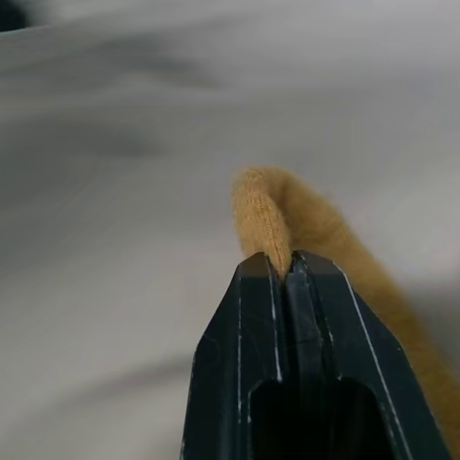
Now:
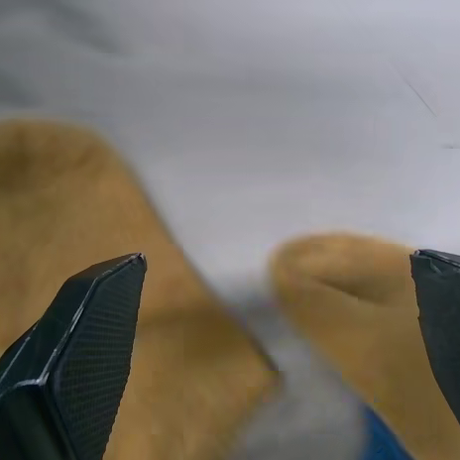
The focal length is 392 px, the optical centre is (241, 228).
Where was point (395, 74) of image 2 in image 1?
out of view
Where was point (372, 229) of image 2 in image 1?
out of view
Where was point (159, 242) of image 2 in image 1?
hidden
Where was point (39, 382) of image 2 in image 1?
on the gripper
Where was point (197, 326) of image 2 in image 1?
hidden
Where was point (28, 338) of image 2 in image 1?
on the gripper
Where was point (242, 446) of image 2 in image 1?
out of view
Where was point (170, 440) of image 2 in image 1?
out of view
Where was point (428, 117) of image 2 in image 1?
out of view
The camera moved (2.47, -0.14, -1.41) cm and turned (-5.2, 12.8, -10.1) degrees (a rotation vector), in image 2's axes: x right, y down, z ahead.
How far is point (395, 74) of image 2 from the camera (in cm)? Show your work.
In image 1: out of view, so can't triangulate
Depth ≈ 28.0 cm
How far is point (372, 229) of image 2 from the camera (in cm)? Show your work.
In image 1: out of view, so can't triangulate
Depth ≈ 19.0 cm
